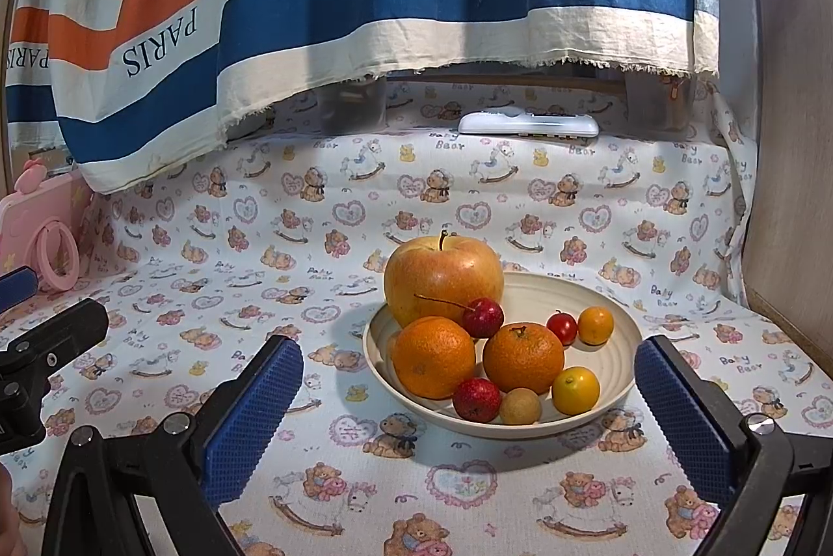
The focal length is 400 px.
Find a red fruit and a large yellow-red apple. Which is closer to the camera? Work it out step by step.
Red fruit: at (475, 398), depth ≈ 20.3 cm
Large yellow-red apple: at (454, 269), depth ≈ 25.5 cm
Compare the depths: 20.3 < 25.5
Closer: red fruit
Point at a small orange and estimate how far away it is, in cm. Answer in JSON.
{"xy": [432, 353], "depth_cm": 21.8}
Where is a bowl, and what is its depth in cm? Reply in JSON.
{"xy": [529, 295], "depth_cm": 34.8}
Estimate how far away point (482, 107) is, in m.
0.501
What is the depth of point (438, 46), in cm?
35.7
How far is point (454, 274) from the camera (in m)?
0.253
